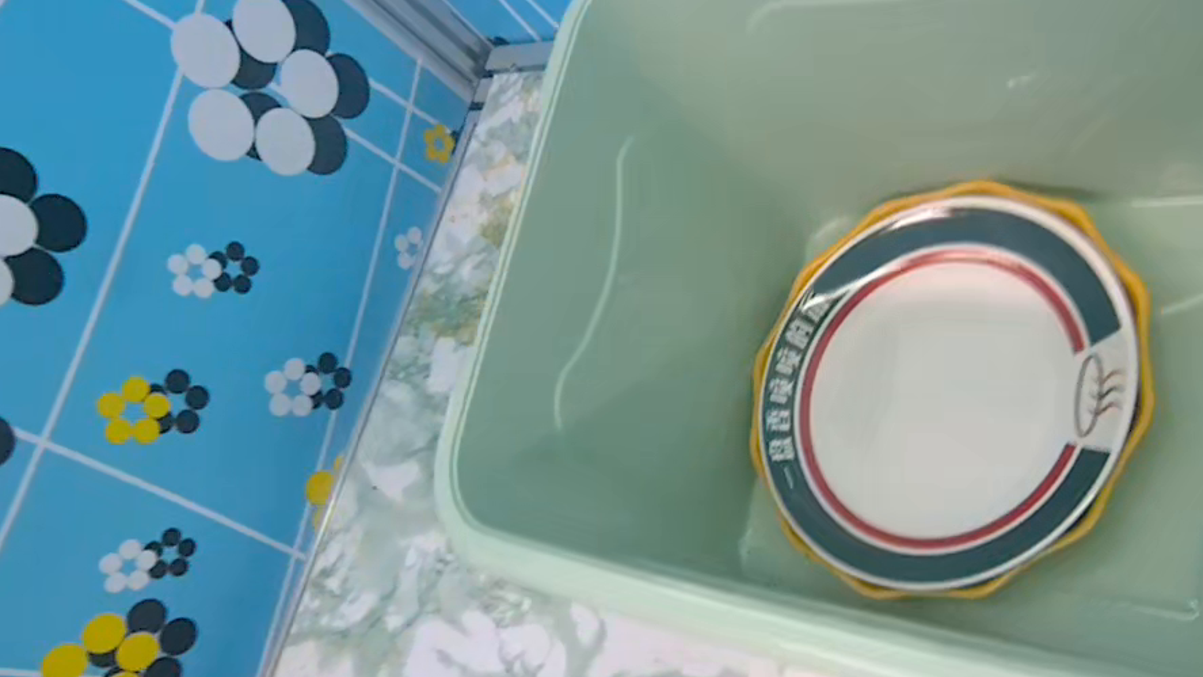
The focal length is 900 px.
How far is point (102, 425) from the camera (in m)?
0.645
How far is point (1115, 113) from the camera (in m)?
0.383
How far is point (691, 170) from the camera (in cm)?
43.1
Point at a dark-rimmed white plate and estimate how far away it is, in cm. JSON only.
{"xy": [954, 390], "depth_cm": 43.2}
